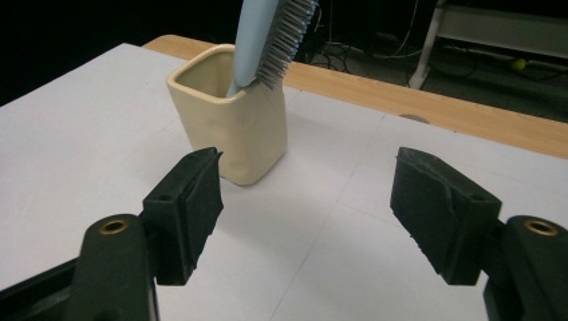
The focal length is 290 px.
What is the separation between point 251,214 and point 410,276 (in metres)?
0.143

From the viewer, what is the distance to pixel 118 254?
0.057 metres

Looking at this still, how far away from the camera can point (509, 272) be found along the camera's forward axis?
0.061 m

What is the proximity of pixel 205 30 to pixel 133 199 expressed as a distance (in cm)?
144.2

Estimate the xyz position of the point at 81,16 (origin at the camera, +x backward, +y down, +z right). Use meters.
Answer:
(-1.023, -0.510, -0.717)

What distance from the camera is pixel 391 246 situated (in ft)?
0.791

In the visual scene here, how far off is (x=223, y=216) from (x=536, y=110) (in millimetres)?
1667

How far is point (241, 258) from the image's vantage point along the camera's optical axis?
0.244m

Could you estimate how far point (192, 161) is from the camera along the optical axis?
9.1 centimetres

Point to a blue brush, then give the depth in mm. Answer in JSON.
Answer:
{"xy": [259, 35], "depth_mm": 179}

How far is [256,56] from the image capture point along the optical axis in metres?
0.191

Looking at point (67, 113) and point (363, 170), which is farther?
point (67, 113)

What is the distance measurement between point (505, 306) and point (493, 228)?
17 mm

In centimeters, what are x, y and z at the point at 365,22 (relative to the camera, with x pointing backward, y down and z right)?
(-155.4, -74.2, 43.7)

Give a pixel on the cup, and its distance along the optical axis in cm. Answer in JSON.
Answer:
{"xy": [231, 123], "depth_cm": 23.1}

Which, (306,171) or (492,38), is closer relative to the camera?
(306,171)

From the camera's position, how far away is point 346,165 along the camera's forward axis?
308 millimetres

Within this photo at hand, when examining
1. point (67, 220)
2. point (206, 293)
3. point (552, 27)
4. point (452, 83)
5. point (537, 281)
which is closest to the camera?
point (537, 281)

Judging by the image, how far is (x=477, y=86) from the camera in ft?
4.955
